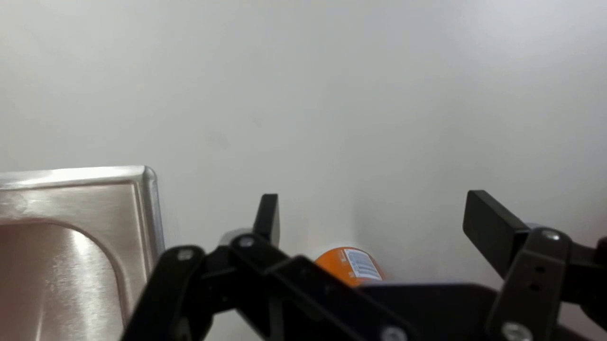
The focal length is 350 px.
* **viewer distance to the point at (x=140, y=53) (millimeters):** 217
* **the point at (x=7, y=299) depth (from camera) (millimeters):** 237
* **distance camera to the point at (x=126, y=256) (millimeters):** 238
* **real distance the point at (x=587, y=149) to the point at (x=7, y=299) (millimeters):** 425
